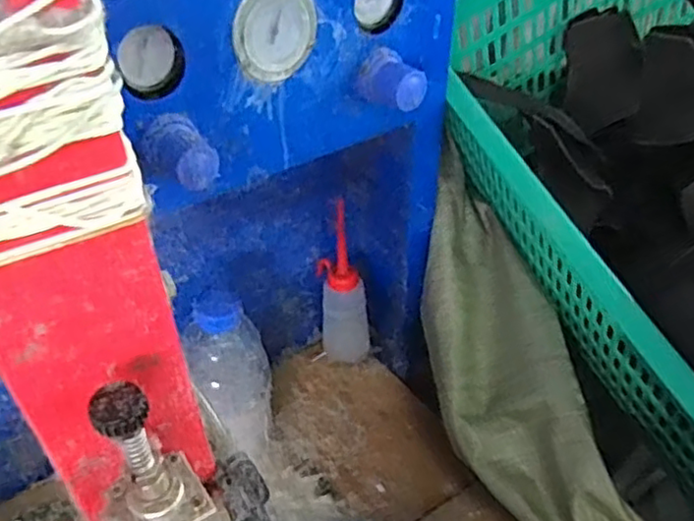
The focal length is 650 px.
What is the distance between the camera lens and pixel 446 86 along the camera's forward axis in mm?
535

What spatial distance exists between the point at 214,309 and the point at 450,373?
0.691 feet

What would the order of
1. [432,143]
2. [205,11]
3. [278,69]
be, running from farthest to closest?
[432,143] → [278,69] → [205,11]

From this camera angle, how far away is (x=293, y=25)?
1.391ft

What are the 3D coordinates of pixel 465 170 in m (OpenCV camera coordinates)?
(0.112, -0.082, 0.650)

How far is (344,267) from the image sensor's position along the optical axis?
671 millimetres

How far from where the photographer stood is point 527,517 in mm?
506

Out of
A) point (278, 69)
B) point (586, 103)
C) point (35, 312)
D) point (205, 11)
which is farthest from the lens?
point (586, 103)

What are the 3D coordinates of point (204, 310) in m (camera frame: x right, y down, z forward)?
(-0.121, 0.044, 0.546)

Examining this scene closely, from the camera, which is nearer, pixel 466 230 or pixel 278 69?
pixel 278 69

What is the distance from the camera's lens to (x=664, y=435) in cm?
48.6

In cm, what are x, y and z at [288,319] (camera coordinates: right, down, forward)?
(-6.5, 6.8, 70.4)

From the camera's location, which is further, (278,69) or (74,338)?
(278,69)

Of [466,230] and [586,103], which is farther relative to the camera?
[586,103]

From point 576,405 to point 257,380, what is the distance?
26.8cm

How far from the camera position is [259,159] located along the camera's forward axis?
451mm

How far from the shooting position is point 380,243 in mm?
698

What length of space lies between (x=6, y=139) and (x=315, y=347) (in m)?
0.59

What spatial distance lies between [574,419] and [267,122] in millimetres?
314

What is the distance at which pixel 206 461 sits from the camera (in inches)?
10.87

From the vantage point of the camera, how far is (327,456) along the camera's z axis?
2.042 ft

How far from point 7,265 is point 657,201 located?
1.840 ft

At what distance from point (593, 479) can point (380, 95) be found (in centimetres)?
32.3
